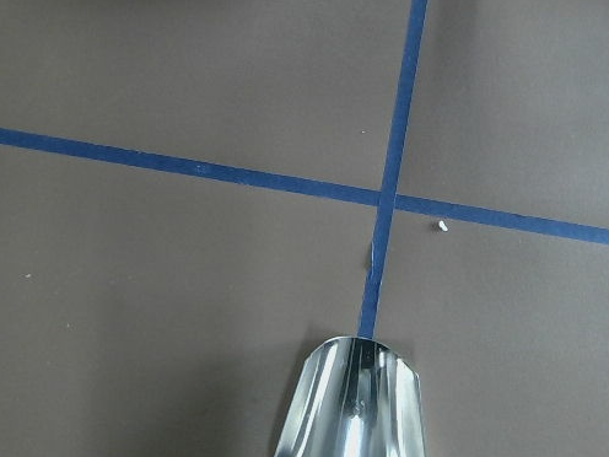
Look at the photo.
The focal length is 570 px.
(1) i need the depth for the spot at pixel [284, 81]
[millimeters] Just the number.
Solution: 365
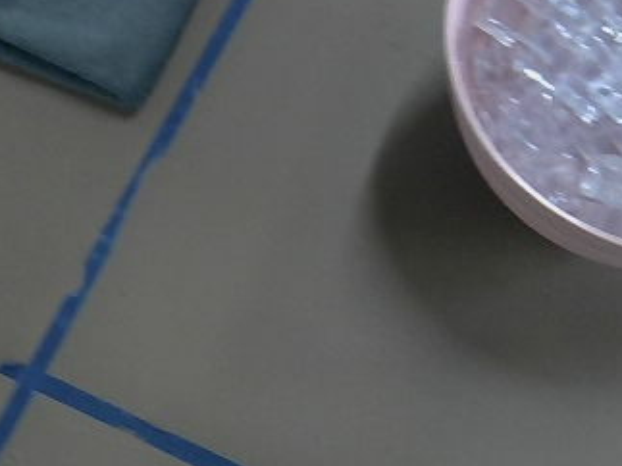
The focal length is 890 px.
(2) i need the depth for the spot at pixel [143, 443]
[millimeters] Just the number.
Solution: 418
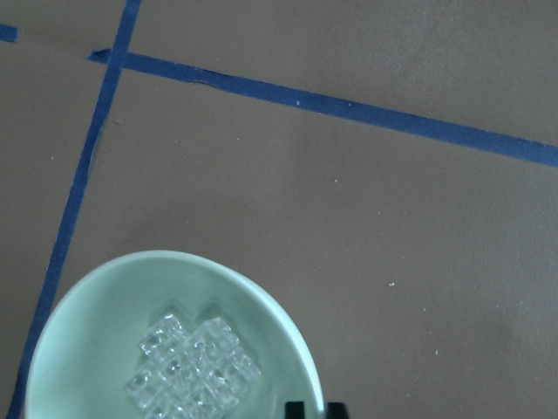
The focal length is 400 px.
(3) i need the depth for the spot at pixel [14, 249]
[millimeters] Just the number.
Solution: 243
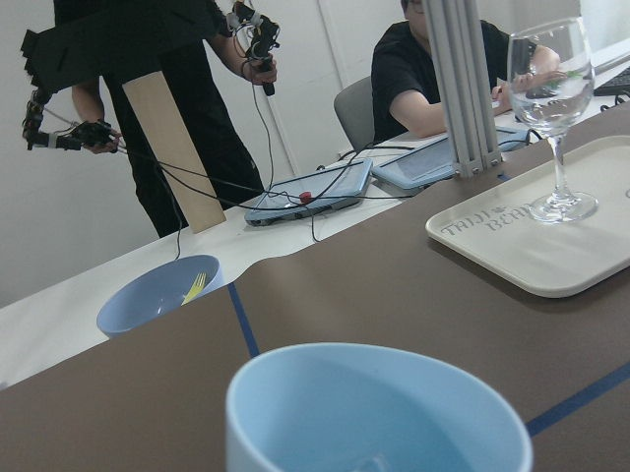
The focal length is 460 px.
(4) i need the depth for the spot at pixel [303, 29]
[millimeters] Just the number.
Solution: 2366
